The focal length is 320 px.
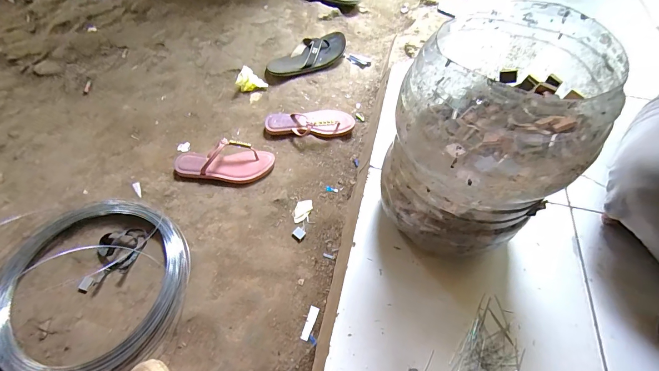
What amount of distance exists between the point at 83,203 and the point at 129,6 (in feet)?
2.382

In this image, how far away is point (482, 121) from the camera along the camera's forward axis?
18.18 inches

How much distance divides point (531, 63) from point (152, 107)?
869 millimetres

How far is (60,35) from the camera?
100.2cm

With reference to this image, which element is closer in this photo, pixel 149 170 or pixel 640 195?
pixel 640 195

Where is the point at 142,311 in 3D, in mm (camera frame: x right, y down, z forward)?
(-346, 233, 594)

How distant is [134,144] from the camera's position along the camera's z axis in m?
0.792

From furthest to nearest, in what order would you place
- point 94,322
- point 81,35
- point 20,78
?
point 81,35
point 20,78
point 94,322

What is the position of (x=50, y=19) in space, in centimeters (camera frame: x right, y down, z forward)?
(-91.2, -54.3, 104.9)

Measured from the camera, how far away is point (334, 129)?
807mm

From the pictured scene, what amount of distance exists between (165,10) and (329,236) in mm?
941

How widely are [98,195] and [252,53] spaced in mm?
563

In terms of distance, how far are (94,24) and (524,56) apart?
120.0 cm

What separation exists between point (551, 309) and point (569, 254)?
116mm

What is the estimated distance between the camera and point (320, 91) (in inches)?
35.89

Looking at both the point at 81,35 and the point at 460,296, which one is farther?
the point at 81,35

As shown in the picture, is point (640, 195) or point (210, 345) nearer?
point (640, 195)

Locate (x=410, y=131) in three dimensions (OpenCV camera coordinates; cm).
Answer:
(9.8, -6.6, 39.1)

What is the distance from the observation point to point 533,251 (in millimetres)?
569

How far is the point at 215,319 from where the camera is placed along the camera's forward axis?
58.5cm

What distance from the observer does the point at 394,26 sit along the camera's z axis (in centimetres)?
110.3

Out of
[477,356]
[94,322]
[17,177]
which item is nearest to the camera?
[477,356]

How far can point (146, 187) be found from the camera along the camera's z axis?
73.2 cm
